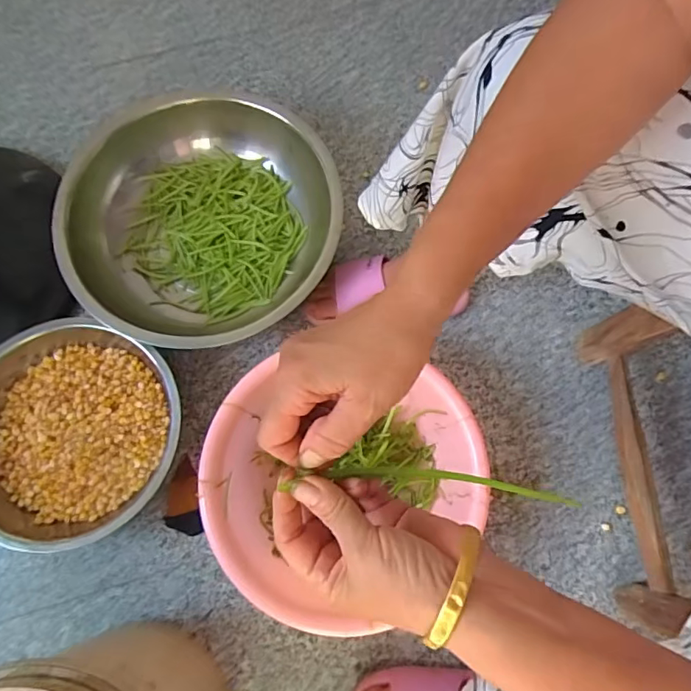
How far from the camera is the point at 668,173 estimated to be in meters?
0.330

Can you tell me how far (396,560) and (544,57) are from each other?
268 mm

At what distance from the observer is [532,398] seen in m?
0.708

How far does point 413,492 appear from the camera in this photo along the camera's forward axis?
0.661m

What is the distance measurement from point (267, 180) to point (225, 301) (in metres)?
0.198

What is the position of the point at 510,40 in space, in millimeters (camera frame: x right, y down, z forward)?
(104, -191, 322)

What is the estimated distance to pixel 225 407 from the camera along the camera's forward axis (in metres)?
0.602

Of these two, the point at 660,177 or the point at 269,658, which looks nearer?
the point at 660,177

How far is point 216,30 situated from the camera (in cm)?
87.8

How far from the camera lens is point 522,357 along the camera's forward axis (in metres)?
0.724

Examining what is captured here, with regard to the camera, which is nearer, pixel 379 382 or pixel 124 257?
pixel 379 382

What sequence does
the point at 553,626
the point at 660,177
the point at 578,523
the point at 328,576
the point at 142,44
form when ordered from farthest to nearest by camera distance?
the point at 142,44 → the point at 578,523 → the point at 660,177 → the point at 328,576 → the point at 553,626

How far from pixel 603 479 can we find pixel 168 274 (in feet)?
2.204

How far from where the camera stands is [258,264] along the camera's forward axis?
747mm

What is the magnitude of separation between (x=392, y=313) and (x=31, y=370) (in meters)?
0.622

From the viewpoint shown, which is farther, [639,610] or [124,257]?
[124,257]

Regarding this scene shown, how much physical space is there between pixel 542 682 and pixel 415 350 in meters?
0.158

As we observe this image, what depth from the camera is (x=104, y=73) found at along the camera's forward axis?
0.852 metres

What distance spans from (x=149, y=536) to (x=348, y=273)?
0.431 meters

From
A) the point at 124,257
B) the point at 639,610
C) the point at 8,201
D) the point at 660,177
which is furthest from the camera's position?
the point at 8,201

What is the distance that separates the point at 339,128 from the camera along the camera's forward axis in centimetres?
82.2

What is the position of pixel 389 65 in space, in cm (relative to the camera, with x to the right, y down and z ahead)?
(7.3, -46.8, 86.0)

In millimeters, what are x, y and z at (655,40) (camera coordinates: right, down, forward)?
(152, -150, 252)
